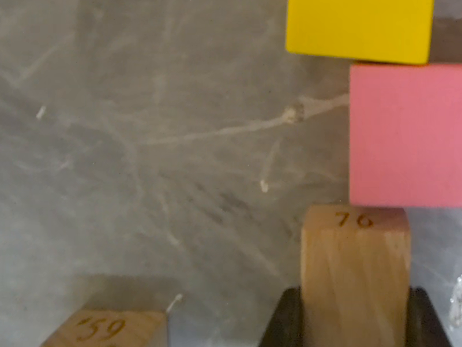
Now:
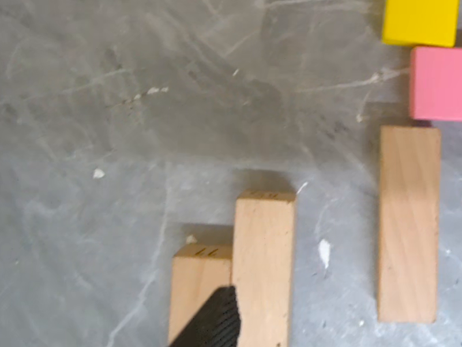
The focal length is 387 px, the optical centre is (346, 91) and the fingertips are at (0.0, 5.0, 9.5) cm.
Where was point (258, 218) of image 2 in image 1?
out of view
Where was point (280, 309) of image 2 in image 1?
out of view
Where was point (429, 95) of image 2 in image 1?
[384, 161]
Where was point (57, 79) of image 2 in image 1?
out of view
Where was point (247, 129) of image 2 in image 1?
[73, 209]
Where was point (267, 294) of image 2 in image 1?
out of view
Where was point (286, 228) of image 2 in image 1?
out of view
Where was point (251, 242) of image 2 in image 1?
out of view
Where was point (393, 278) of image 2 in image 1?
out of view
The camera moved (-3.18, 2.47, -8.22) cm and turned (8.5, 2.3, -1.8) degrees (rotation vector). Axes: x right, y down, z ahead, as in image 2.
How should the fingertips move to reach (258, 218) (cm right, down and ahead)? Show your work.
Match in image 1: out of view, so can't triangulate
Depth ~ 16.1 cm
Right of the camera ~ -3.7 cm
Down from the camera ~ 5.0 cm
Offset = (right, down, depth) - fingertips = (-3.7, 5.0, 16.1) - (0.0, 5.0, 9.5) = (-3.7, 0.0, 6.6) cm
Between the fingers? no
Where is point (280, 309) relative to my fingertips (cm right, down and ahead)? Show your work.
Match in image 1: out of view, so can't triangulate
Depth ~ 16.0 cm
Right of the camera ~ -2.7 cm
Down from the camera ~ 8.4 cm
Offset = (right, down, depth) - fingertips = (-2.7, 8.4, 16.0) - (0.0, 5.0, 9.5) = (-2.7, 3.4, 6.5) cm
Between the fingers? no
